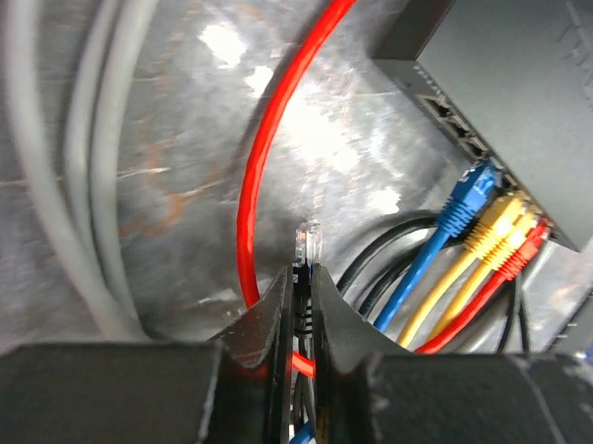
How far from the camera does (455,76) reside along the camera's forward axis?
124 mm

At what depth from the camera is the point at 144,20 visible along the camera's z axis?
10.8 cm

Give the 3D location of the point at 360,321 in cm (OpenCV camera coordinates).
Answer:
(1.5, 2.4, 9.2)

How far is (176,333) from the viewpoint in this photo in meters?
0.146

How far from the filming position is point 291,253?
0.512 ft

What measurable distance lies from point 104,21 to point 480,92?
118mm

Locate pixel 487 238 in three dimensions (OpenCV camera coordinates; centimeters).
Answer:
(8.9, 0.8, 17.7)

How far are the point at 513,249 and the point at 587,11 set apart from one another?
0.101 m

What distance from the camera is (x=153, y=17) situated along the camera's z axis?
0.109 metres

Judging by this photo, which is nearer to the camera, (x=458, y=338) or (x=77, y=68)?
(x=77, y=68)

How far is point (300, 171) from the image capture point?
14.5cm

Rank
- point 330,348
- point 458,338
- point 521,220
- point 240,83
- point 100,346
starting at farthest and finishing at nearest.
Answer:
point 458,338
point 521,220
point 240,83
point 330,348
point 100,346

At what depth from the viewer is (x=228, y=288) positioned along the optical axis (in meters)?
0.149

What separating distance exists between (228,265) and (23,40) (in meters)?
0.089

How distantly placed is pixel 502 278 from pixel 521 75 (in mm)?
101

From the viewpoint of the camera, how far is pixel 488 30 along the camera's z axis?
12.3cm

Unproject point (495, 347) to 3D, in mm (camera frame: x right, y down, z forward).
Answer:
(134, 84, 253)

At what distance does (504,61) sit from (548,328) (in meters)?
0.232

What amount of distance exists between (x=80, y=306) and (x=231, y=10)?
0.347ft

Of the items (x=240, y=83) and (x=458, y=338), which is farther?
(x=458, y=338)

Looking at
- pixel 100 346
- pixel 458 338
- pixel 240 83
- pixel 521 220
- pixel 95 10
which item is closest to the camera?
pixel 100 346

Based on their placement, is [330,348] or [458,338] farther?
[458,338]

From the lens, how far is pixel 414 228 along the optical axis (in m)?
0.173
